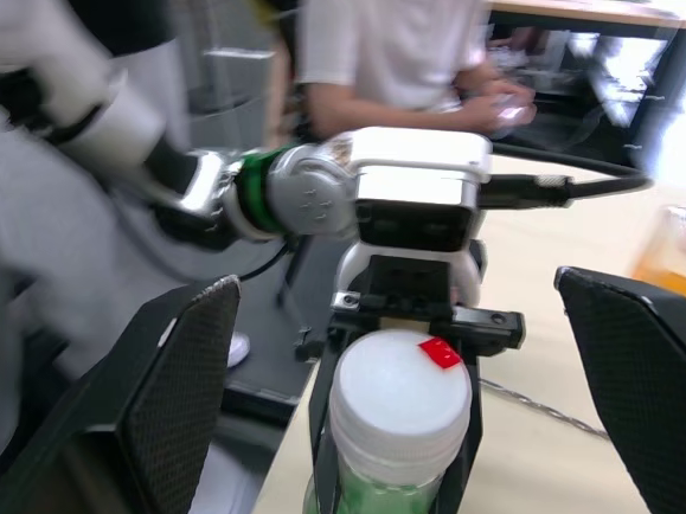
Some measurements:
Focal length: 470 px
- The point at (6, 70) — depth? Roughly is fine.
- about 24 centimeters
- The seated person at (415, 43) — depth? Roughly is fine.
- about 97 centimeters
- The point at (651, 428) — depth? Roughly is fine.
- about 7 centimeters
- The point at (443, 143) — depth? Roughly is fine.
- about 15 centimeters
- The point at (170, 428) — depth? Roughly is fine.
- about 7 centimeters
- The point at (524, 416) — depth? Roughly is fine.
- about 33 centimeters
